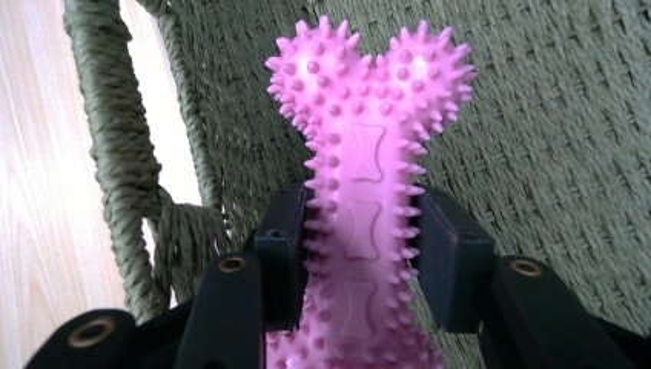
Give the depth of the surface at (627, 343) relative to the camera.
55 mm
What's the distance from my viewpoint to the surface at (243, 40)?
204 mm
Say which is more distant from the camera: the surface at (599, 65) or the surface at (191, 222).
The surface at (599, 65)
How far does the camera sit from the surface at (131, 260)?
77 mm
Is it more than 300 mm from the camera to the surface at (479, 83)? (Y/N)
N
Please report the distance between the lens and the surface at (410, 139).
78 mm
